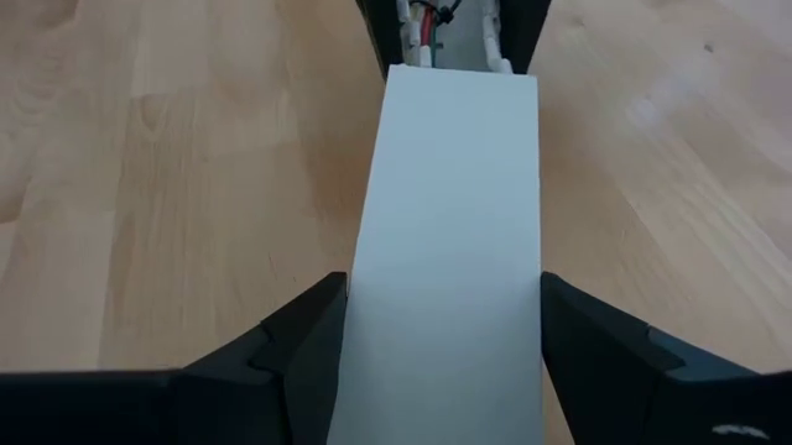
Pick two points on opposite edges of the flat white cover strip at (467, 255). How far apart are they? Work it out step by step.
Physical size ≈ 4.8 cm
Edge pixels: (355, 255), (540, 255)
Apparent size = 540 − 355 = 185 px
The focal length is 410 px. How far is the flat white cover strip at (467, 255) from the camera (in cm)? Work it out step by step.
Distance from the camera = focal length × physical size ÷ apparent size = 410 × 4.8 ÷ 185 = 10.6 cm
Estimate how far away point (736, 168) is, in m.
0.176
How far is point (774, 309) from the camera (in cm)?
14.0
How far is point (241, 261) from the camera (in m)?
0.162
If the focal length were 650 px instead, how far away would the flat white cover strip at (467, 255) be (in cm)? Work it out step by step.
Distance from the camera = focal length × physical size ÷ apparent size = 650 × 4.8 ÷ 185 = 16.9 cm
